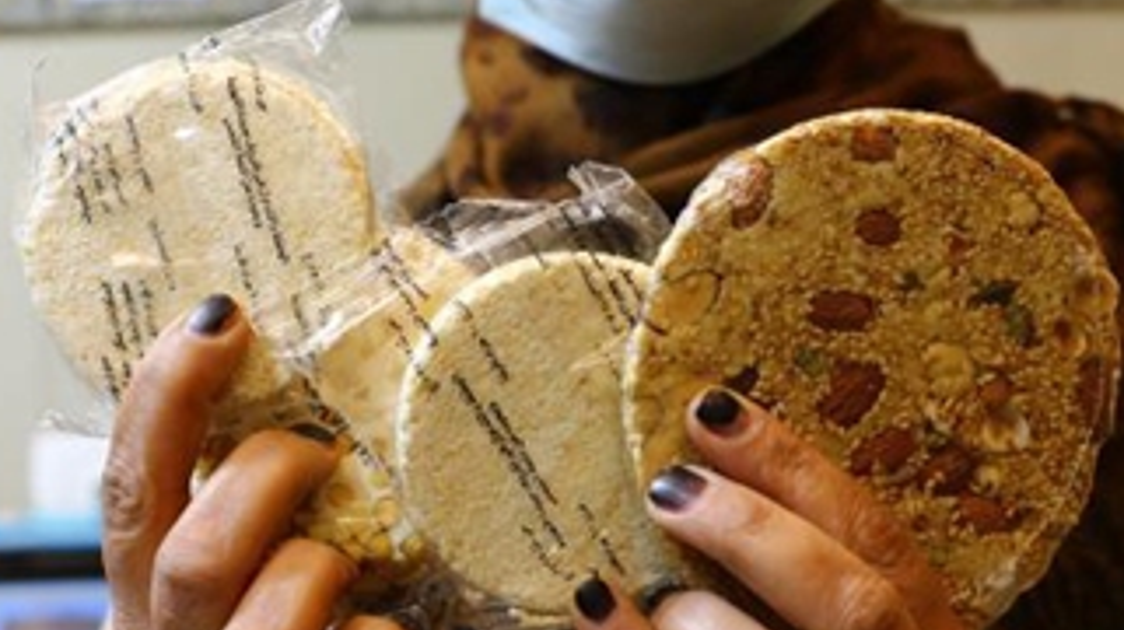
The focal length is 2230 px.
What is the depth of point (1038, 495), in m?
0.579
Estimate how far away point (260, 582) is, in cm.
55.5
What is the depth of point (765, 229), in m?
0.562
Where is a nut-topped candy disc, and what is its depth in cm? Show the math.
Pixel: (898, 334)
Opposite edges: (695, 194), (1090, 467)
Span in pixels = √((1090 - 695)² + (467 - 194)²) = 480 px
Actual span ≈ 12.3 cm
Distance = focal length × actual span / span in pixels = 2230 × 12.3 / 480 = 57.1 cm
